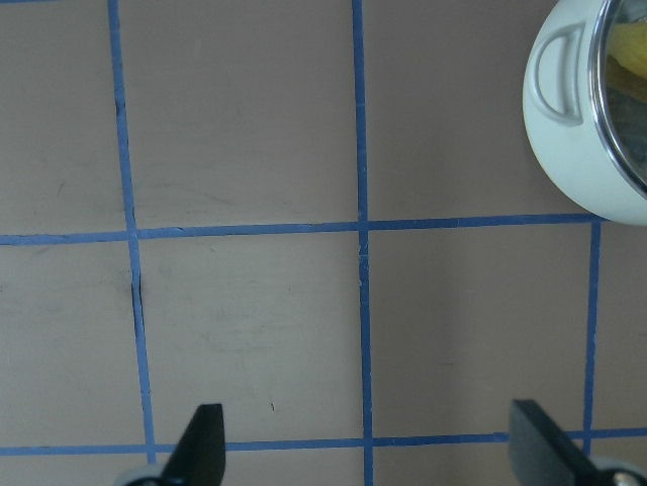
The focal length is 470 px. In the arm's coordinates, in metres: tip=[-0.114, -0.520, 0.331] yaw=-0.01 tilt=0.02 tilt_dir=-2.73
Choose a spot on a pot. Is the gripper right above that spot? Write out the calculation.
Pot: pixel (584, 81)
Where the gripper would land: (343, 263)
Gap right in the image ≈ 0.174 m
Gap up in the image ≈ 0.154 m
Image right, in the arm's axes = (cos(yaw), sin(yaw)) = (cos(-0.01), sin(-0.01)) = (1.000, -0.010)
Image up, in the arm's axes = (-sin(yaw), cos(yaw)) = (0.010, 1.000)
Move = gap right × image right + gap up × image up = 0.174 × (1.000, -0.010) + 0.154 × (0.010, 1.000) = (0.176, 0.152) m
Target = tip + move = (-0.114, -0.520) + (0.176, 0.152) = (0.062, -0.368) m
Length of the move = √(0.176² + 0.152²) = 0.233 m
Lined up (within 0.02 m)? 0.233 ≥ 0.02, so no
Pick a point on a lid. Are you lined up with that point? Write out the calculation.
Lid: pixel (619, 53)
Where the gripper would land: (343, 263)
Gap right in the image ≈ 0.231 m
Gap up in the image ≈ 0.189 m
Image right, in the arm's axes = (cos(yaw), sin(yaw)) = (cos(-0.01), sin(-0.01)) = (1.000, -0.010)
Image up, in the arm's axes = (-sin(yaw), cos(yaw)) = (0.010, 1.000)
Move = gap right × image right + gap up × image up = 0.231 × (1.000, -0.010) + 0.189 × (0.010, 1.000) = (0.233, 0.187) m
Target = tip + move = (-0.114, -0.520) + (0.233, 0.187) = (0.119, -0.333) m
Length of the move = √(0.233² + 0.187²) = 0.299 m
Lined up (within 0.02 m)? 0.299 ≥ 0.02, so no
